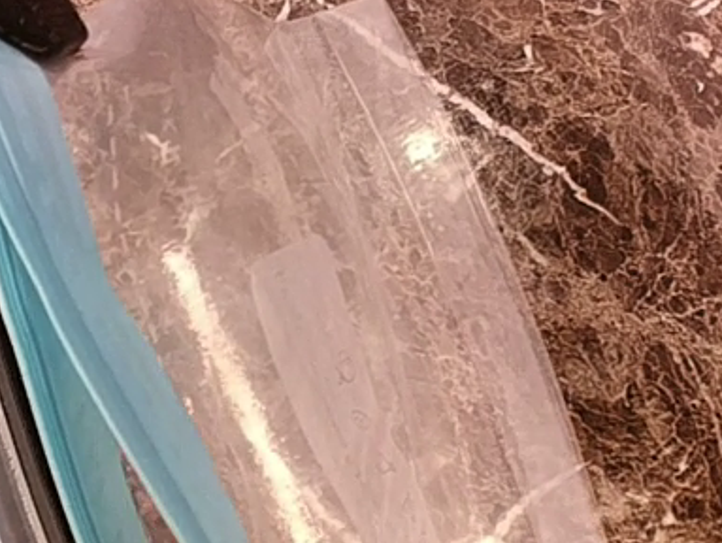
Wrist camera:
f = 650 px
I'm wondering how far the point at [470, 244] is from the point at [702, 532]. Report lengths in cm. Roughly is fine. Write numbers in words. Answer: fifteen centimetres
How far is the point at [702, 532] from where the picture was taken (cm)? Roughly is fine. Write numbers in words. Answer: twenty-two centimetres
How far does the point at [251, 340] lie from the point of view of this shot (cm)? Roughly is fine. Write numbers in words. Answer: twenty-seven centimetres
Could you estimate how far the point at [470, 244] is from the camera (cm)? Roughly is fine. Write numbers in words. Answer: twenty-seven centimetres
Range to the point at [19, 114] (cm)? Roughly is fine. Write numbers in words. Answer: eight centimetres
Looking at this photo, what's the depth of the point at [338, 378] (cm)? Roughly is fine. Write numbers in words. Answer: twenty-six centimetres
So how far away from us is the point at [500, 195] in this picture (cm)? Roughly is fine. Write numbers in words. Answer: twenty-seven centimetres
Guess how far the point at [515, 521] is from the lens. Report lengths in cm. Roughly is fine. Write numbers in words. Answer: twenty-four centimetres
